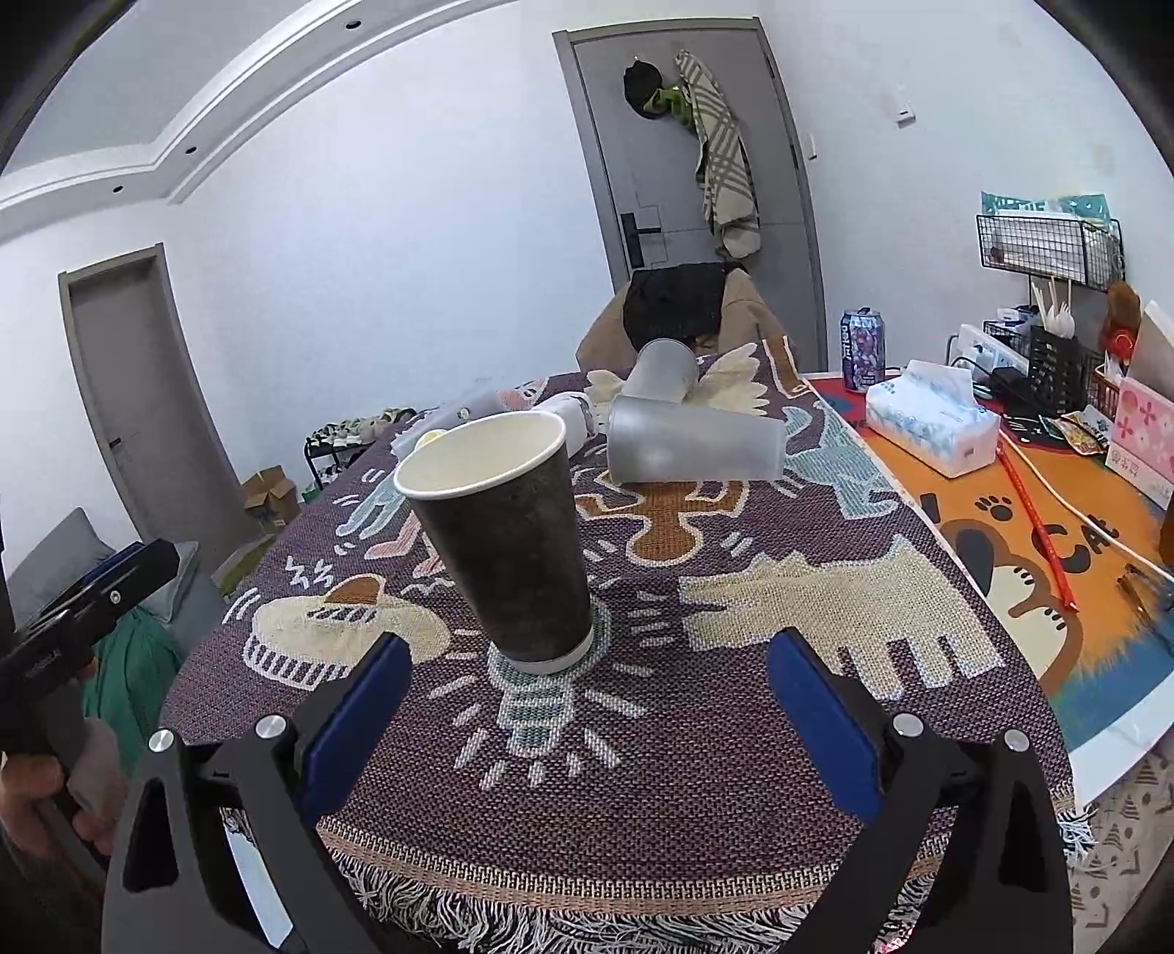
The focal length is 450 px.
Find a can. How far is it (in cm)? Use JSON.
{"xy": [862, 329], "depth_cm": 47.6}
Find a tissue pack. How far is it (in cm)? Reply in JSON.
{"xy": [927, 409], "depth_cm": 33.9}
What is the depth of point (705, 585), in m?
0.29
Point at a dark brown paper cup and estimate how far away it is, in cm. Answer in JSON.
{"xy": [491, 494], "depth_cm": 17.9}
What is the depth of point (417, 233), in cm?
163.0
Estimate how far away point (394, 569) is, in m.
0.38
